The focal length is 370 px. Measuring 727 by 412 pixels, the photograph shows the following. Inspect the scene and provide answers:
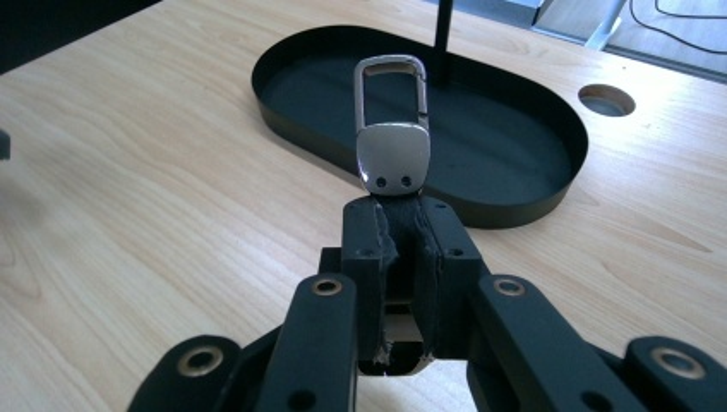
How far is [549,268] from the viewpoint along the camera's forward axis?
0.25 metres

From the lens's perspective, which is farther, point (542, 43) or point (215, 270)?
point (542, 43)

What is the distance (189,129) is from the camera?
34.1 centimetres

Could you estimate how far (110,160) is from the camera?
1.050 ft

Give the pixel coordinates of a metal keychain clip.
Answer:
(391, 129)

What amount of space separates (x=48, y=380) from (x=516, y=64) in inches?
18.02

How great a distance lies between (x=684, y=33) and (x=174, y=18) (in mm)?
2022

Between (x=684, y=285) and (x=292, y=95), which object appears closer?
(x=684, y=285)

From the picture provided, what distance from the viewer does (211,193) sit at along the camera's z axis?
0.965 feet

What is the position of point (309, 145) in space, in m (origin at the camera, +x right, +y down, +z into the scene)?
(-0.044, -0.050, 0.308)

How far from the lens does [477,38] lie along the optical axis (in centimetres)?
42.1

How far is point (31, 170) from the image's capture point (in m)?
0.32

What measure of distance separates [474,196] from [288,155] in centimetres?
15.5

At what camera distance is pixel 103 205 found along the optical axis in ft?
0.95

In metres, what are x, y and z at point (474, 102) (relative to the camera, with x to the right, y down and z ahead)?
(0.104, -0.097, 0.348)

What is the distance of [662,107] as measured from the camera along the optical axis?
34.0 centimetres

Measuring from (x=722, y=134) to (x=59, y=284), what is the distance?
20.85 inches

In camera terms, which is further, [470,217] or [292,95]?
[292,95]
